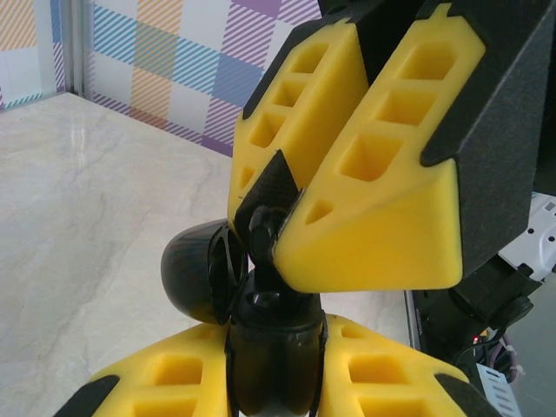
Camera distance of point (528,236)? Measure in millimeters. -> Somewhere near 346 millimeters.
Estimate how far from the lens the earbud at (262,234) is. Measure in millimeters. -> Close to 72 millimeters.
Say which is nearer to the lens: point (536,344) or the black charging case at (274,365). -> The black charging case at (274,365), it seems.
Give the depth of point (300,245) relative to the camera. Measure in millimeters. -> Depth: 66 millimeters.
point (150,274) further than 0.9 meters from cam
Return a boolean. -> false
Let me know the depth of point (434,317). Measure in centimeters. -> I'd say 44.3 centimeters.
